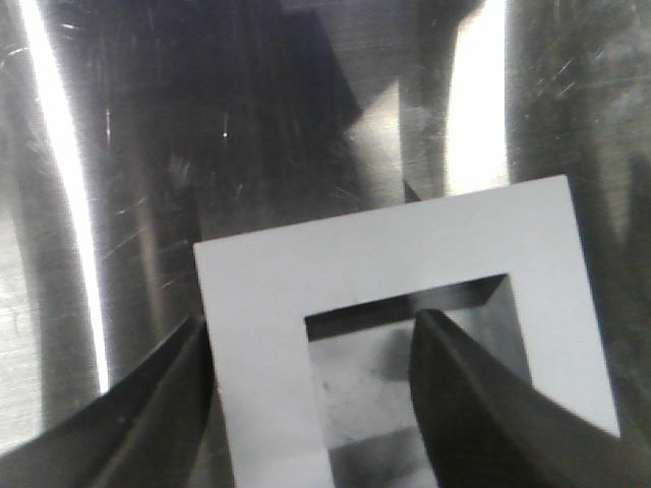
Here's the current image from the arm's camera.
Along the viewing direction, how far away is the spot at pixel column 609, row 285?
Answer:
Depth: 8.2in.
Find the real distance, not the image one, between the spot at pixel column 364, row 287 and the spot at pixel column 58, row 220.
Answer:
The distance is about 4.6in.
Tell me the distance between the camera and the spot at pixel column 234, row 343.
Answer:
It's roughly 4.3in from the lens.
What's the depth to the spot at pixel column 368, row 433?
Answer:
About 4.9in from the camera.
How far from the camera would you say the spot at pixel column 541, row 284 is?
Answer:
It's about 4.8in away.
